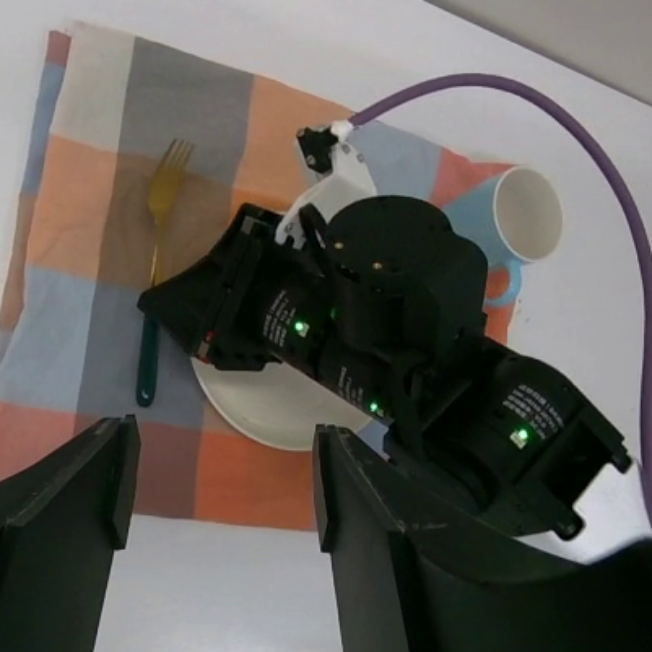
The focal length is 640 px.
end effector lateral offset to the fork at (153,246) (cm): left 7.0
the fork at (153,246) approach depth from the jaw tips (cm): 30.7
